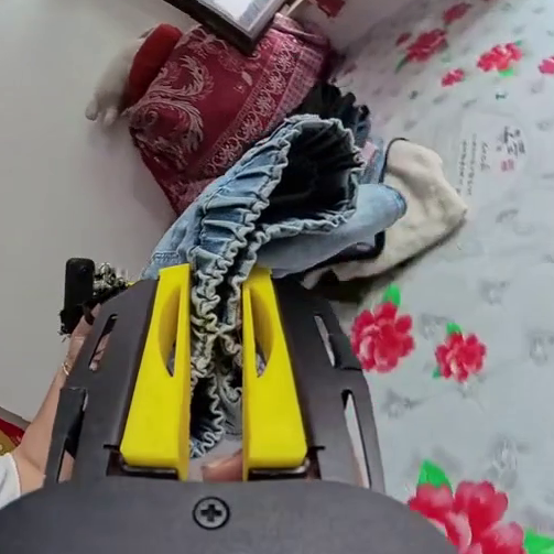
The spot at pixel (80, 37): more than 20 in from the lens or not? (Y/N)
Y
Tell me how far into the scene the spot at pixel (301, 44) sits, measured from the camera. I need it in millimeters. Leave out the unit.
1346
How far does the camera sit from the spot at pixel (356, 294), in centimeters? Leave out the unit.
72.2
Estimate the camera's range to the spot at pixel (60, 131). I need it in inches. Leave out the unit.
47.7
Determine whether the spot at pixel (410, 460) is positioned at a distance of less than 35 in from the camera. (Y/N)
Y
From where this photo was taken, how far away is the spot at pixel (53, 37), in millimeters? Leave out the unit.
1067
